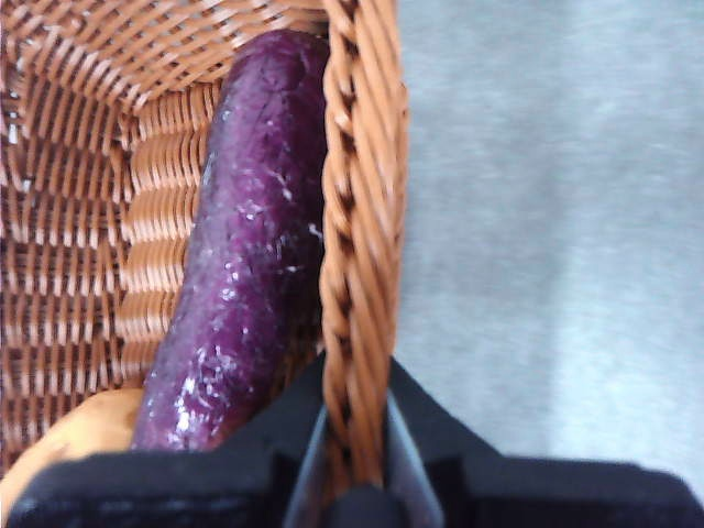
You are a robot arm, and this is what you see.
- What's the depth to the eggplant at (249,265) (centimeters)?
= 12.1
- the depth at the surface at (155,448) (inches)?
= 4.6
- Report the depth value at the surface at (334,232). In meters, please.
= 0.097
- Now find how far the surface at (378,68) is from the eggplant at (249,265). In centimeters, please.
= 5.5
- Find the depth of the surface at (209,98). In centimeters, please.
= 20.3
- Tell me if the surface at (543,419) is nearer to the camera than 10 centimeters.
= no
